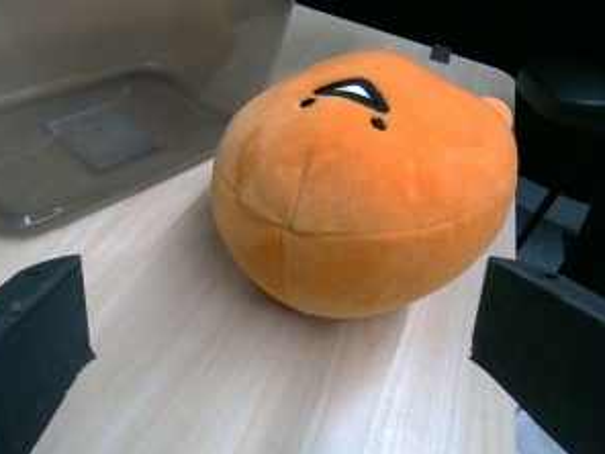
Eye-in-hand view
Prompt: Do you know how wide the plush at 366,172 is? I need it in inches.
Response: 4.3 inches

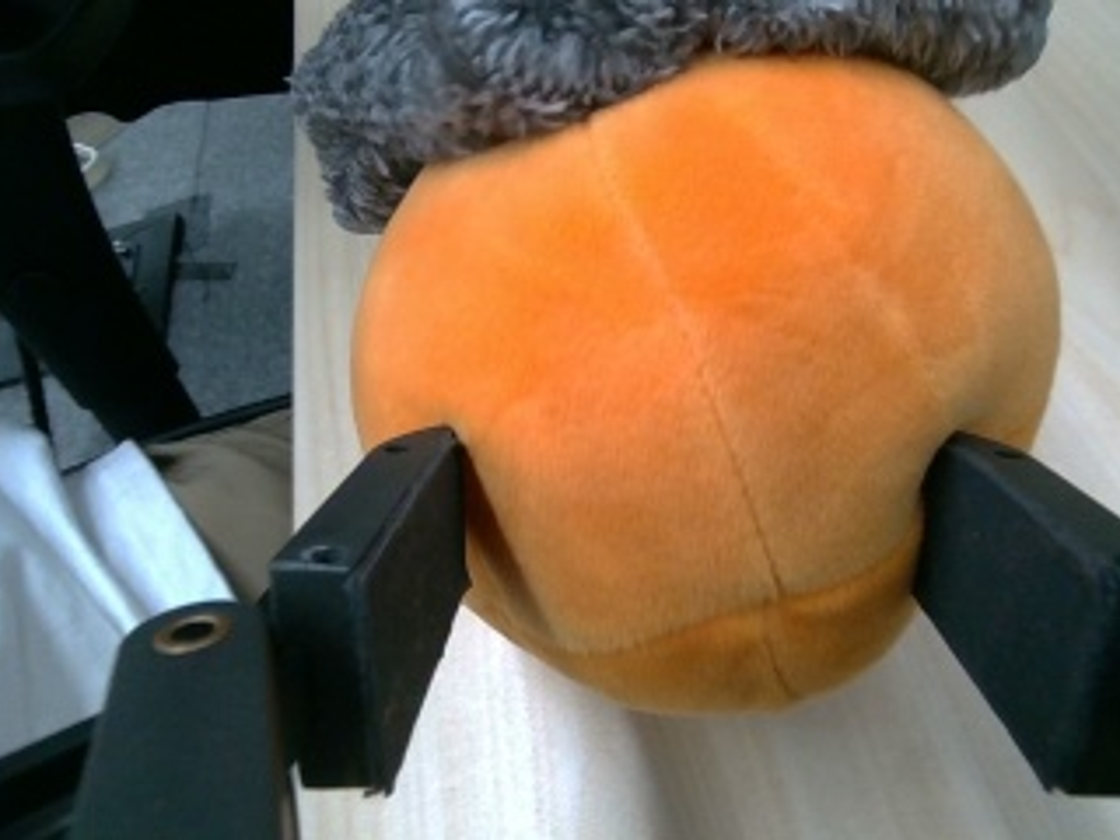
Prompt: Do you know how wide the orange plush ball at 712,295 is? I need it in inches.
Response: 3.0 inches

